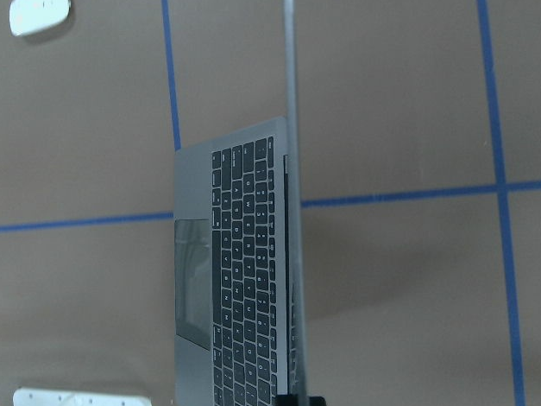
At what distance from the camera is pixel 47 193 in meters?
0.64

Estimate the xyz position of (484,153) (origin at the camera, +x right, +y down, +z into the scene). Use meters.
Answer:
(0.239, -0.055, 0.446)

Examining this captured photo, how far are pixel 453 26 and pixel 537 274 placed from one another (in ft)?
0.95

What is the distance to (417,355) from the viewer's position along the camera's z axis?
0.47 m

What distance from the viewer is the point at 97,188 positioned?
1.999ft

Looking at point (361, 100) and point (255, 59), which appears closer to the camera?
point (361, 100)

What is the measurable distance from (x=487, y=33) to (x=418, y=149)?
0.14 metres

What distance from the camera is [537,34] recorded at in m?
0.43

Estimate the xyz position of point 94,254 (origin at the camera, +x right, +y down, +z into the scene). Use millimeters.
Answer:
(-269, 79, 612)

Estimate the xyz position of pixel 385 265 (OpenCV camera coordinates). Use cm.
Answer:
(13.7, 7.5, 47.8)

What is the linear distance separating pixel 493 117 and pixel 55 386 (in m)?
0.73

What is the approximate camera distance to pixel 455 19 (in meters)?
0.45

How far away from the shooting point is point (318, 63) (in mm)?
502

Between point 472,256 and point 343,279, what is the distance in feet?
0.48

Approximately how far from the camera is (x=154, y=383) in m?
0.58

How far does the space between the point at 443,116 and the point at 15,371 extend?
76.1 centimetres

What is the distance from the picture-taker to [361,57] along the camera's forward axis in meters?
0.49

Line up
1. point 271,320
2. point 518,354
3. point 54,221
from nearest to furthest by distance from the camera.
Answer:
point 271,320 < point 518,354 < point 54,221

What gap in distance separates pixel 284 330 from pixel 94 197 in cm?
42.8

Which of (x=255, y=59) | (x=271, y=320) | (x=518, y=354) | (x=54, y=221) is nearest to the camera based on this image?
(x=271, y=320)

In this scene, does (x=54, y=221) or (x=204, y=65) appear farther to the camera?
(x=54, y=221)

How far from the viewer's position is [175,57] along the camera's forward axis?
1.850 ft

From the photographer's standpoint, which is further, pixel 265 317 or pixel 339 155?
pixel 339 155
